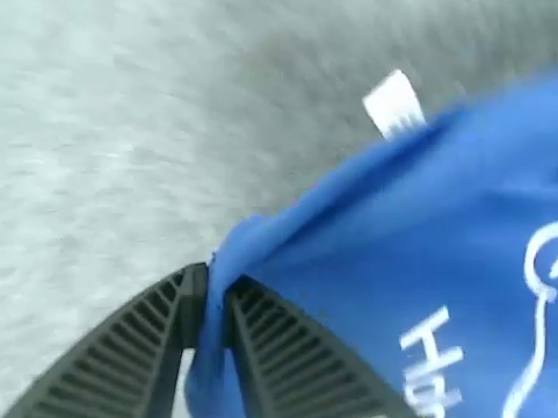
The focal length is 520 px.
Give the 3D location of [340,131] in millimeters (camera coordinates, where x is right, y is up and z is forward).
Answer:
(29, 37, 251)

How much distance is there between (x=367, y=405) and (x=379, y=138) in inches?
6.98

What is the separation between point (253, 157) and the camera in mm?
255

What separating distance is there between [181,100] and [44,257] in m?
0.11

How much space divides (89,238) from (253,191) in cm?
8.7

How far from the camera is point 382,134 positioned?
0.819ft

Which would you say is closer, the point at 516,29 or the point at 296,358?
the point at 296,358

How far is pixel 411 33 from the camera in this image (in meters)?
0.25

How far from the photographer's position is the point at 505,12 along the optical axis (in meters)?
0.25

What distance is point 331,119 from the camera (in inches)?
9.92

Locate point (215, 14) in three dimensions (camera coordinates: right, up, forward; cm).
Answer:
(-3.2, 9.8, 25.9)

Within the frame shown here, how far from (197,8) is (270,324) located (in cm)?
19.8

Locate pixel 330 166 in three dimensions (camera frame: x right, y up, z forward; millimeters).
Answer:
(24, 20, 252)

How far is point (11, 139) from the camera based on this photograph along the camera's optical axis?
0.875 feet

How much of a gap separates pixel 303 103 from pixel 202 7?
7.2 cm

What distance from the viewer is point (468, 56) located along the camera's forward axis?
0.811 feet

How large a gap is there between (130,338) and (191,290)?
0.02 m

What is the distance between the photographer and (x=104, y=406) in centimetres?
8.4

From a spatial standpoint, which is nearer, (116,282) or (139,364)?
(139,364)

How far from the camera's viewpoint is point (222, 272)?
12.8cm

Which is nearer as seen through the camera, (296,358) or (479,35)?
(296,358)
